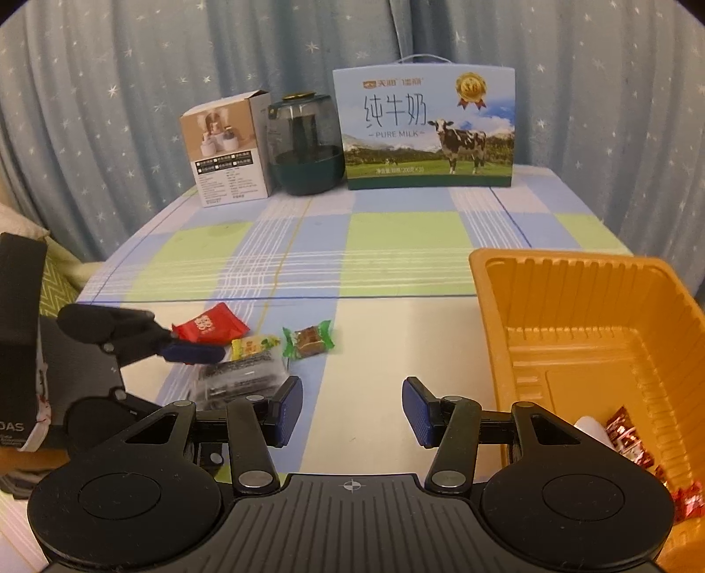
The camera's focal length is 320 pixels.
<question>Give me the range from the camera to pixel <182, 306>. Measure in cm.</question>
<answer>34.4cm</answer>
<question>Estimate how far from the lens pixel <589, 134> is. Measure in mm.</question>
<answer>535mm</answer>
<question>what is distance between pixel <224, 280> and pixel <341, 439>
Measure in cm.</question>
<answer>24.3cm</answer>
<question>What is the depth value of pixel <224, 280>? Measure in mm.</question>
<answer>369mm</answer>
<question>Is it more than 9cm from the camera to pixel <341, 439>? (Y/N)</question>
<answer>Y</answer>
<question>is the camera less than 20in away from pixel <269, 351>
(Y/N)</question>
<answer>Y</answer>
